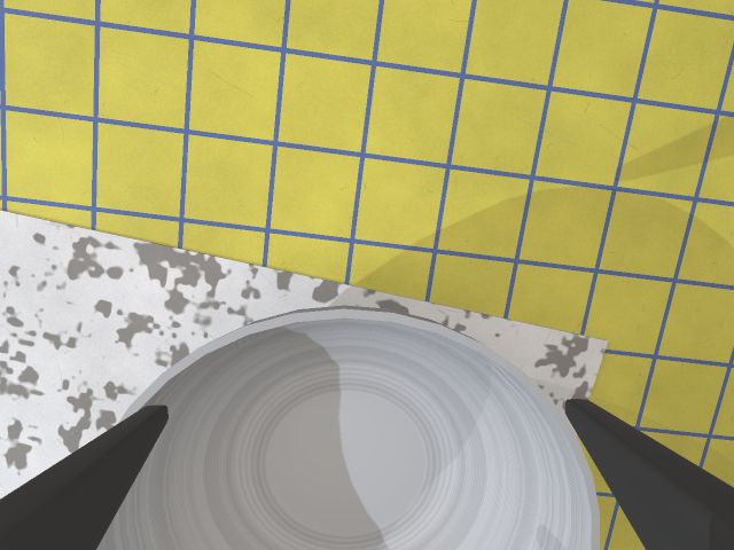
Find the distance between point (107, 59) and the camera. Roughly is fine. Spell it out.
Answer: Twenty centimetres
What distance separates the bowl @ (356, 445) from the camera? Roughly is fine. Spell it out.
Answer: Twenty-three centimetres
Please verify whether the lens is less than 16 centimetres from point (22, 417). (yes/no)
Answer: No
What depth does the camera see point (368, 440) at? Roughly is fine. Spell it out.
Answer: Twenty-three centimetres
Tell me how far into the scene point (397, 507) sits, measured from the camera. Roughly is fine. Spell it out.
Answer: Twenty-four centimetres
